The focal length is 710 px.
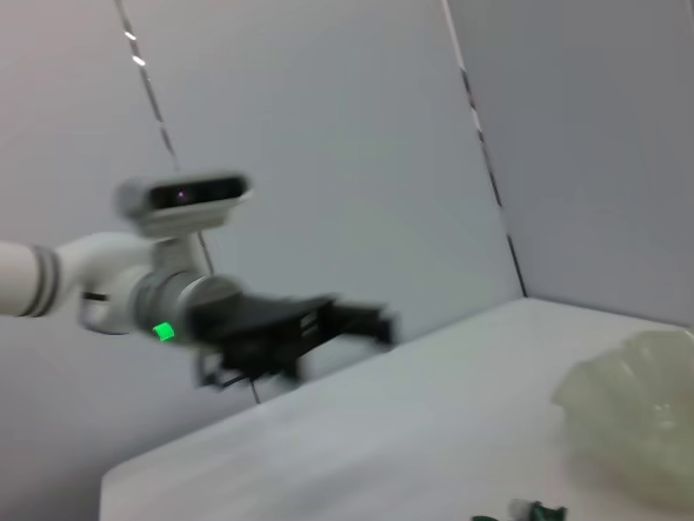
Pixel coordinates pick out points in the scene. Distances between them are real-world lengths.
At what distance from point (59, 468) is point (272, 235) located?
375mm

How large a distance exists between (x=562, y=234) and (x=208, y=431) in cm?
49.4

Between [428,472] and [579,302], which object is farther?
[579,302]

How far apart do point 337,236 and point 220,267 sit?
15.6 centimetres

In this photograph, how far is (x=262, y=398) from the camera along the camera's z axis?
921 mm

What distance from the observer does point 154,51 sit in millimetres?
843

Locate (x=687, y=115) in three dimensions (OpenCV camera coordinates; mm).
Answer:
(300, -128, 634)

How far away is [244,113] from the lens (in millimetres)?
881

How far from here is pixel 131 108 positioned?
84.1 centimetres

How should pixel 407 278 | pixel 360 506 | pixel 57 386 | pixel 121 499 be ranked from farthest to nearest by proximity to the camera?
pixel 407 278 > pixel 57 386 > pixel 121 499 > pixel 360 506

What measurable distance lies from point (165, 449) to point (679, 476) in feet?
1.952

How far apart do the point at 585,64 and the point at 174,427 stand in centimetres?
63.4

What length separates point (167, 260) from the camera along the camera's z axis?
0.538m

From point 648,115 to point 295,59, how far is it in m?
0.426

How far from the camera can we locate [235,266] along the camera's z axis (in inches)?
35.27

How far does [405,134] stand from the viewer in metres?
0.945

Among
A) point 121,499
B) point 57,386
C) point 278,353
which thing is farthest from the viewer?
point 57,386

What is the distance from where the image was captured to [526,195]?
928mm

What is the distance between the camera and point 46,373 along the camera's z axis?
0.840 m

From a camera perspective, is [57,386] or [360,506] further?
[57,386]

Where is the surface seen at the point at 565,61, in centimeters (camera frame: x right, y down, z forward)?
(23.3, -21.2, 76.6)

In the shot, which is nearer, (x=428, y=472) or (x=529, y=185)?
(x=428, y=472)

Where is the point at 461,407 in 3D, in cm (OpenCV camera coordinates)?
(11.3, 14.5, 70.5)
